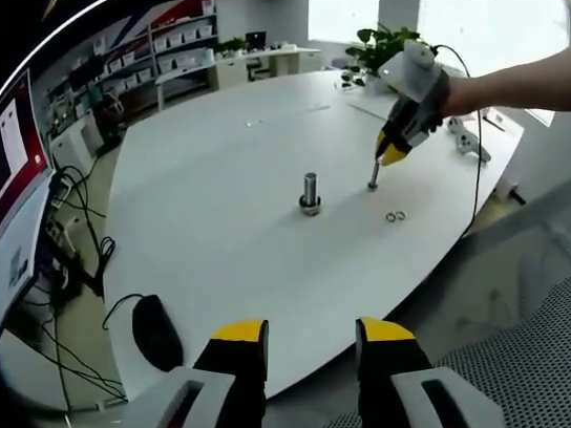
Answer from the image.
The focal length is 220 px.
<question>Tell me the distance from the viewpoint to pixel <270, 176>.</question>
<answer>43.6 cm</answer>
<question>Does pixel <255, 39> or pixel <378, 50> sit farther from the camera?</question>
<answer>pixel <255, 39></answer>
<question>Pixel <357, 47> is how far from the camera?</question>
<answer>76.7 cm</answer>
